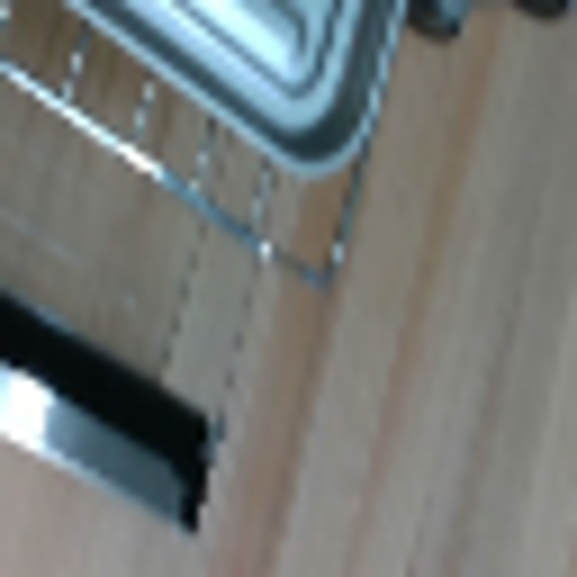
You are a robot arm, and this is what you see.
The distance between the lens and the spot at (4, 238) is 41.1 cm.
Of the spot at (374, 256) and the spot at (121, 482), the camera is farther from the spot at (374, 256).
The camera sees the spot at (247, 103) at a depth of 37.1 cm.
